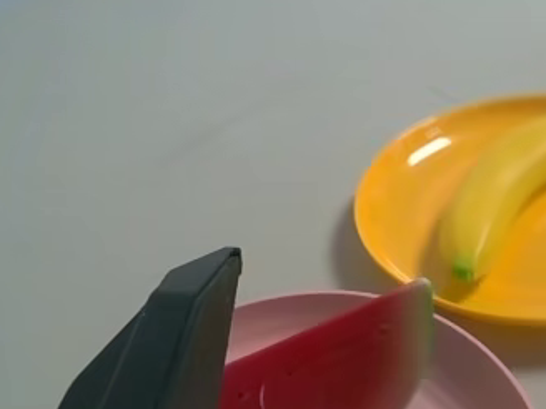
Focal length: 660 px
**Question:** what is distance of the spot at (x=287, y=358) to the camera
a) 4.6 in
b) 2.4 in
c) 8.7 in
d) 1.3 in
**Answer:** c

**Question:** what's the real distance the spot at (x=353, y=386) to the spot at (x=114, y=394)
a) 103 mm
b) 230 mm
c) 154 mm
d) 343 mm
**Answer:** c

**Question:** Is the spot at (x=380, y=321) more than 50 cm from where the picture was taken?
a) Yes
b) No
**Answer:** b

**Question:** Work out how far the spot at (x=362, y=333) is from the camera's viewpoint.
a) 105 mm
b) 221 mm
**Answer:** b

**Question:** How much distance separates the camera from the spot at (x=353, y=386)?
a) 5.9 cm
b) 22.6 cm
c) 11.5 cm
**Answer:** b

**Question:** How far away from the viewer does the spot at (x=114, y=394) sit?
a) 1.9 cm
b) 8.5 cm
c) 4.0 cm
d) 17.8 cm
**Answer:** b

